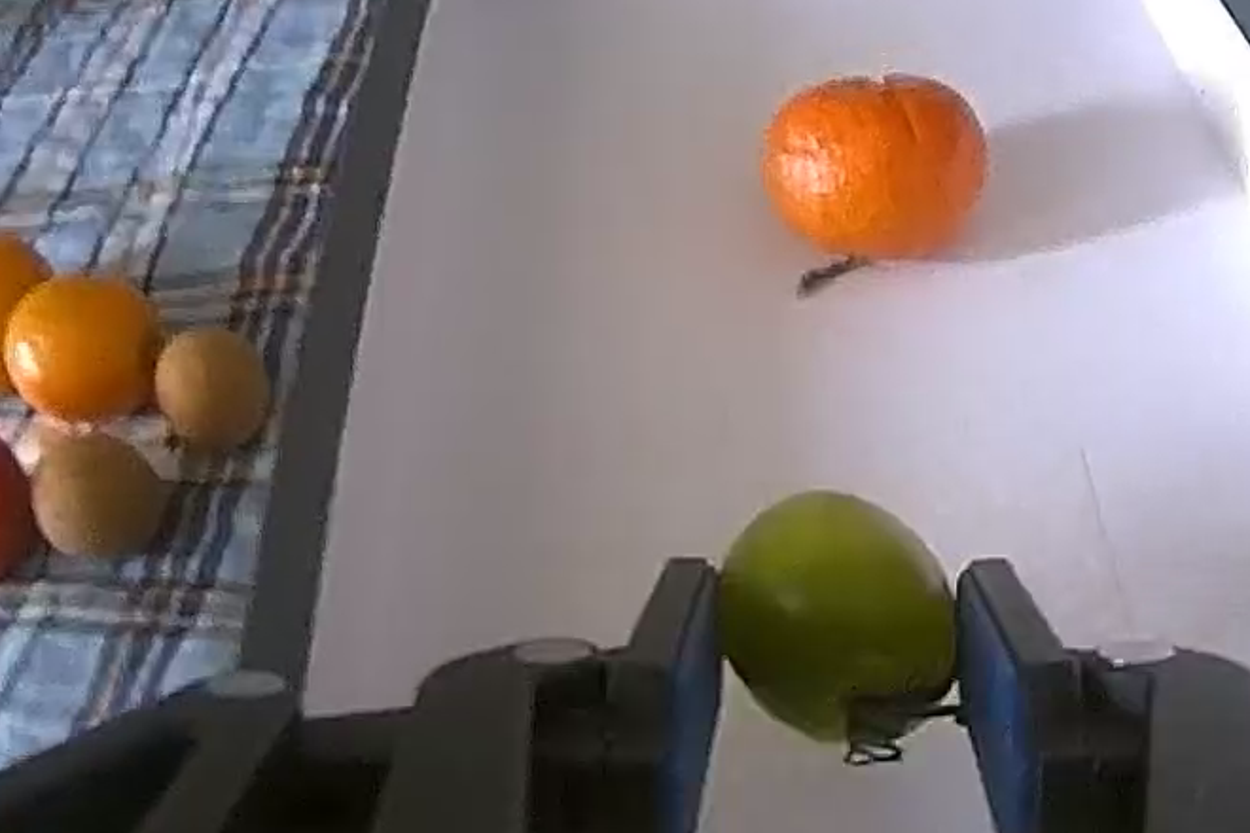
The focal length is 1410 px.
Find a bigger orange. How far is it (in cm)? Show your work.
Position in the image: (874, 167)
Edges: (765, 173), (988, 160)
Size in the image = √((988 - 765)² + (173 - 160)²) = 223 px
Real size ≈ 4.0 cm
Depth = focal length × real size / size in the image = 1410 × 4.0 / 223 = 25.3 cm
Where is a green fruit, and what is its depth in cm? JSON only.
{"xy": [830, 593], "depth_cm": 13.3}
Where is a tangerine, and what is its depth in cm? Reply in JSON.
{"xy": [84, 328], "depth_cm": 25.2}
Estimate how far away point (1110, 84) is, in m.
0.304
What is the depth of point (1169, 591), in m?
0.209
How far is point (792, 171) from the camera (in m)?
0.254
